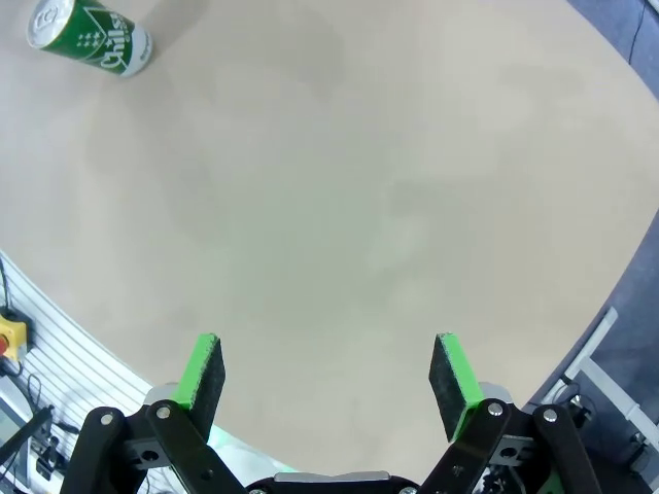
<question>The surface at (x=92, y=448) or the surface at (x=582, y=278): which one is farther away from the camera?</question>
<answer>surface at (x=582, y=278)</answer>
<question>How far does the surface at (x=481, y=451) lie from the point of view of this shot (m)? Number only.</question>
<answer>0.074</answer>
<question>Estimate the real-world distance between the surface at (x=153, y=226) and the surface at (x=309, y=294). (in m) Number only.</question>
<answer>0.166</answer>
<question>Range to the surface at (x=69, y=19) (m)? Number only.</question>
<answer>0.172</answer>
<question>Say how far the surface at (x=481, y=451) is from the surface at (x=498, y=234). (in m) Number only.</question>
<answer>0.282</answer>
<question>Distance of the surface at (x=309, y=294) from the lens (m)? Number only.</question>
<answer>0.341</answer>
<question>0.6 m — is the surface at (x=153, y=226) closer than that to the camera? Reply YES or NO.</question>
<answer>YES</answer>
